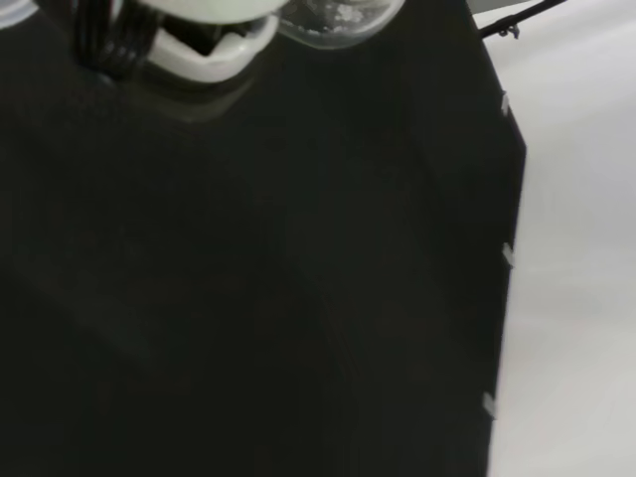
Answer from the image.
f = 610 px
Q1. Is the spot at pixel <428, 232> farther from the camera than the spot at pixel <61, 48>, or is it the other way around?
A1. That's the spot at pixel <428, 232>.

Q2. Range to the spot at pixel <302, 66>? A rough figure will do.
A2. Its depth is about 0.54 metres.

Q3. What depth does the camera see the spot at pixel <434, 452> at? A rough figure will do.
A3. The camera is 0.67 metres from the spot at pixel <434, 452>.

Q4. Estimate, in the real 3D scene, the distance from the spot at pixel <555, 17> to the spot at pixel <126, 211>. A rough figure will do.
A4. Best guess: 1.09 metres.

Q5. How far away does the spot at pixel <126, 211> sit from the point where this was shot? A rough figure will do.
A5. About 0.38 metres from the camera.

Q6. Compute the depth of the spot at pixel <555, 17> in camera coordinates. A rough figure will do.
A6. About 1.20 metres from the camera.

